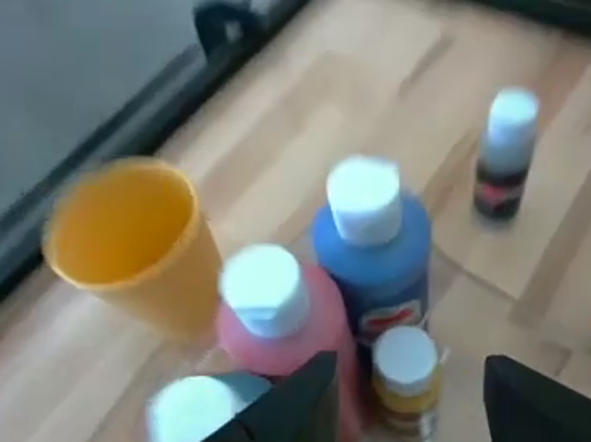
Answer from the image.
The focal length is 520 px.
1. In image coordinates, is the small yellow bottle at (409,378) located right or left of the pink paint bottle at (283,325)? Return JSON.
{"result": "right"}
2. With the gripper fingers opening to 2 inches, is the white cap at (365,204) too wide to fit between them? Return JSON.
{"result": false}
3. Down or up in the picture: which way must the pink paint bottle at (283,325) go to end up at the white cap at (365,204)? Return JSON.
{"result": "up"}
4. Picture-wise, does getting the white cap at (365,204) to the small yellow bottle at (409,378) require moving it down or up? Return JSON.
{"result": "down"}
